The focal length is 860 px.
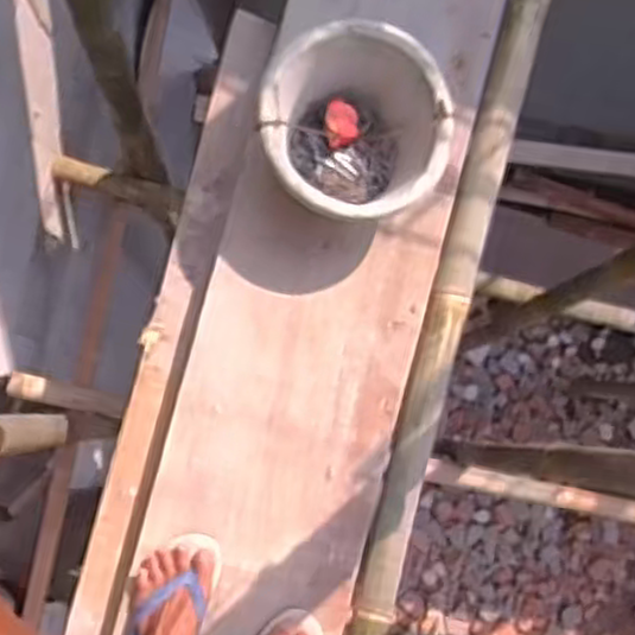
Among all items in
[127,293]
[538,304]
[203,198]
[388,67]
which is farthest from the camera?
[127,293]

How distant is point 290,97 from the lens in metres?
1.235

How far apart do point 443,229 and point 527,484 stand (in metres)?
0.989

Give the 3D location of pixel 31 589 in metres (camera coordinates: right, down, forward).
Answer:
(-0.674, 0.642, 2.037)

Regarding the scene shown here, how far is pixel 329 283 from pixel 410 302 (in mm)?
126

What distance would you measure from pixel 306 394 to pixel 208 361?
0.152m

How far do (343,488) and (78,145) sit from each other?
1404 mm

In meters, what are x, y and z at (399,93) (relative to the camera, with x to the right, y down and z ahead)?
(0.120, -0.319, 1.278)

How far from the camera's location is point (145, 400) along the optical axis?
4.382 ft

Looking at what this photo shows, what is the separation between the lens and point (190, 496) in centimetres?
124.5

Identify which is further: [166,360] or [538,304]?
[538,304]

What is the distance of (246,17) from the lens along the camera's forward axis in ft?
4.716

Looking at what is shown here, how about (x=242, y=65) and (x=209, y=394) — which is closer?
(x=209, y=394)

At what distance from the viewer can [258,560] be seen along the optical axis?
1244mm

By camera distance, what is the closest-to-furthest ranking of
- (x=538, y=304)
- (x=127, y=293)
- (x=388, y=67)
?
(x=388, y=67) → (x=538, y=304) → (x=127, y=293)

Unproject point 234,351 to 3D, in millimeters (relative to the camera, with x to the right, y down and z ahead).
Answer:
(-121, 52, 1284)

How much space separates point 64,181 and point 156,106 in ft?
1.256

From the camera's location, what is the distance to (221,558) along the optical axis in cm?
123.3

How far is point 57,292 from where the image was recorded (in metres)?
2.233

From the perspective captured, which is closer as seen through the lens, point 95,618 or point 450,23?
point 95,618

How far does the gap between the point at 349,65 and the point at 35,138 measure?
3.090 feet

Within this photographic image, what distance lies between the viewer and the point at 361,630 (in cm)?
127.5

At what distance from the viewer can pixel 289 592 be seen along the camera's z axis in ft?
4.053
